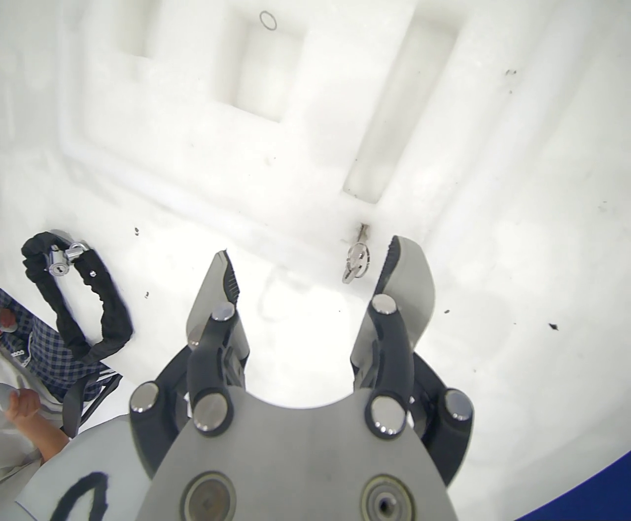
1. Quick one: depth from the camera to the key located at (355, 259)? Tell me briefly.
14.6 centimetres or so.
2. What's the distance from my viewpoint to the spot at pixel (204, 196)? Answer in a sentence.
It's 16.6 centimetres away.
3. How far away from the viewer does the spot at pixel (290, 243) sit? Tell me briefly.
15.8 centimetres or so.
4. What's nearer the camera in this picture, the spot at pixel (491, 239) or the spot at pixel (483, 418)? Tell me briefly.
the spot at pixel (491, 239)
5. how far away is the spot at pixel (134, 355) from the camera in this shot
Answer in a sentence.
The camera is 34.3 centimetres from the spot at pixel (134, 355).
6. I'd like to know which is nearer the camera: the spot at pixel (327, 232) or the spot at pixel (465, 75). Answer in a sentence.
I'd say the spot at pixel (465, 75).
